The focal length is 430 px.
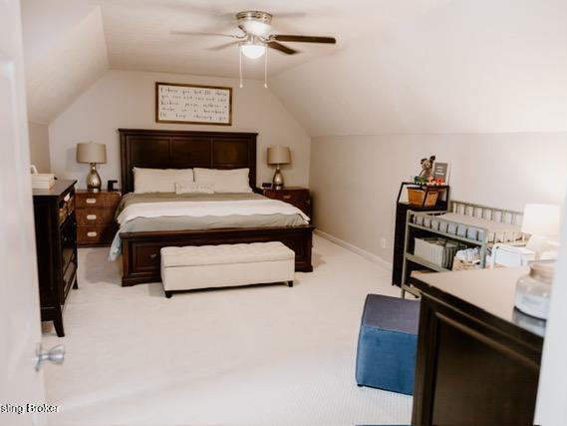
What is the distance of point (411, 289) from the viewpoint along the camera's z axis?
3.88m

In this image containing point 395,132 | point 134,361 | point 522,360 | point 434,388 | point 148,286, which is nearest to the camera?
point 522,360

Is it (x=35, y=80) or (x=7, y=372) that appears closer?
(x=7, y=372)

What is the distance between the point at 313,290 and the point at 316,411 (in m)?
1.84

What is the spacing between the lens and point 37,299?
1080mm

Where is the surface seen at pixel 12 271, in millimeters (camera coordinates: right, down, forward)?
(-553, 120, 859)

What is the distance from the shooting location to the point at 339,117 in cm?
550

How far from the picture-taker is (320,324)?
3.29 meters

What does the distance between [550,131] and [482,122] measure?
558 mm

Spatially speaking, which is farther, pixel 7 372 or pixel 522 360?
pixel 522 360

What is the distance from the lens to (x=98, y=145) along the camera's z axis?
213 inches

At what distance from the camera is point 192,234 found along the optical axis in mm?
4175

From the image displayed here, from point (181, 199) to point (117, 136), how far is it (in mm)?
1580

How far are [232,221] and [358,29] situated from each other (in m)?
2.10

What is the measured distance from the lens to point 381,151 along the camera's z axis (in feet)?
16.5

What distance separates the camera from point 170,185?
5650 millimetres

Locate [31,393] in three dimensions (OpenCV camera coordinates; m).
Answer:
(-0.56, 0.40, 0.93)

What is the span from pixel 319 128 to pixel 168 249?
10.7ft

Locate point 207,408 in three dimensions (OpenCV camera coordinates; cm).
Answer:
(-40, 102, 223)

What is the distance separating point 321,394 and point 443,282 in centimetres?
134

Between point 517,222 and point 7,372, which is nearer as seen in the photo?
point 7,372

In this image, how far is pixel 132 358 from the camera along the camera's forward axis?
8.89 ft

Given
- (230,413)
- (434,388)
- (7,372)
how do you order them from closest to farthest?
(7,372) → (434,388) → (230,413)
